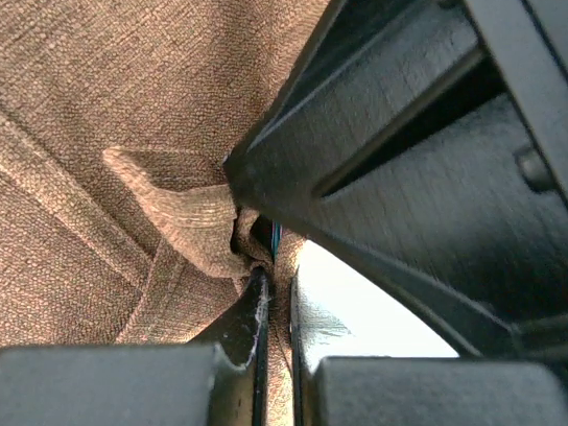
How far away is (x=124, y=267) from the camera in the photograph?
118 mm

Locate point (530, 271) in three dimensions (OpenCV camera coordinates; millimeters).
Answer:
(37, 9, 60)

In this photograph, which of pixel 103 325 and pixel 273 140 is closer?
pixel 273 140

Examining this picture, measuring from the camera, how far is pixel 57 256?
0.107 m

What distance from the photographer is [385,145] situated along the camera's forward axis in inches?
2.89

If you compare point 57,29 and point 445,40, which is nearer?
point 445,40

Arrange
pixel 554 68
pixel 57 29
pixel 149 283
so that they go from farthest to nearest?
pixel 149 283 → pixel 57 29 → pixel 554 68

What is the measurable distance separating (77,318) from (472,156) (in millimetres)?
106

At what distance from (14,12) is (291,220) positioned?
0.255ft

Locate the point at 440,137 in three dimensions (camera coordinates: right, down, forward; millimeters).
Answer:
(26, -13, 68)

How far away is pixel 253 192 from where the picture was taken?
99 millimetres

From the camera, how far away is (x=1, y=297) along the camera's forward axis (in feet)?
0.329

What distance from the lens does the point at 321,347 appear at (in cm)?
7.7

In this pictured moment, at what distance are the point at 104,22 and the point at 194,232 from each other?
59mm

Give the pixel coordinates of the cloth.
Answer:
(69, 93)

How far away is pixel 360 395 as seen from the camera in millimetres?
31

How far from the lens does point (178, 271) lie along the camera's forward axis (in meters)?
0.128

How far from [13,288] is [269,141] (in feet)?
0.244
